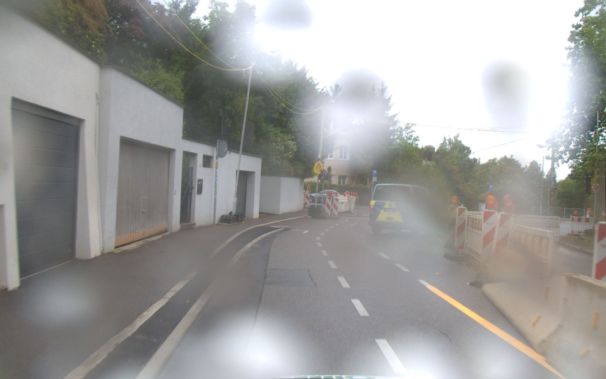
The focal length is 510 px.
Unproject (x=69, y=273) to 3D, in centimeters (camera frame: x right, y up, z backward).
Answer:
(-381, -133, -816)

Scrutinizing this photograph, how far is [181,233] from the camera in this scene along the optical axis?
48.3 ft

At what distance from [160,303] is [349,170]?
50331 millimetres

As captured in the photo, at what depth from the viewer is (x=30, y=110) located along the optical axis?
7.26m

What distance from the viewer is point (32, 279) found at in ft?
25.1

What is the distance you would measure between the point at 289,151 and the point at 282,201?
110 inches

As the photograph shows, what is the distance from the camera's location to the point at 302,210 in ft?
109

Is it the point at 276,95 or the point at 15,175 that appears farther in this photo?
the point at 276,95

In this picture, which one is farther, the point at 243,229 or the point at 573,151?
the point at 573,151

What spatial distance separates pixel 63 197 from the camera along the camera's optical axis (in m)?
8.62

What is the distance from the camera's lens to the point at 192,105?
20.5m

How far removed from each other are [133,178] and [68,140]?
2.90 m

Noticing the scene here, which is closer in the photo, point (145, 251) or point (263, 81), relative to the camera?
point (145, 251)

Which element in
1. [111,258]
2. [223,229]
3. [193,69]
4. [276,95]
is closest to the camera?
[111,258]

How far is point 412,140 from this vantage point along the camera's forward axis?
76.8 metres

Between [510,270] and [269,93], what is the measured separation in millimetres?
21244

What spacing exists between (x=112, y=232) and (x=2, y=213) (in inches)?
149

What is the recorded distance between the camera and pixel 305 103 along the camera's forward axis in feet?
106

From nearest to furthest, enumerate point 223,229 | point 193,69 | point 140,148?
1. point 140,148
2. point 223,229
3. point 193,69

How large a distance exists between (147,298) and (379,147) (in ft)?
158

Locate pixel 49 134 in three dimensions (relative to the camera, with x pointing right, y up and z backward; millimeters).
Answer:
(-4094, 780, -8058)

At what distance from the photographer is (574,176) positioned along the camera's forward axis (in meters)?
27.5

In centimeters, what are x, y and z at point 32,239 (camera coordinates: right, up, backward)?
(-413, -76, -763)
